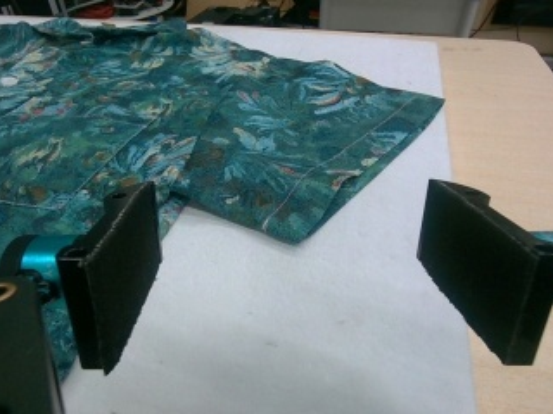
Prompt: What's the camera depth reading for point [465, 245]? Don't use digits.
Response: nine centimetres

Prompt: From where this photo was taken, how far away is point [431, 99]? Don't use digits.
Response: twenty-eight centimetres

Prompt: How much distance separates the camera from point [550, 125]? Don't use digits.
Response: thirty centimetres

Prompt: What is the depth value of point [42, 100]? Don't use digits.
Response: twenty-eight centimetres

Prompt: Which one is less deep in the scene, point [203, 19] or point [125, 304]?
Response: point [125, 304]

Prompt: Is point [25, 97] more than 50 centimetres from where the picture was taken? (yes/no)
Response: no

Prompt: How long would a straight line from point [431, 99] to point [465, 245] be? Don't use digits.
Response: twenty-two centimetres

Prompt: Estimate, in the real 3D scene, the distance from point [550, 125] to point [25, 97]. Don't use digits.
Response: forty-one centimetres

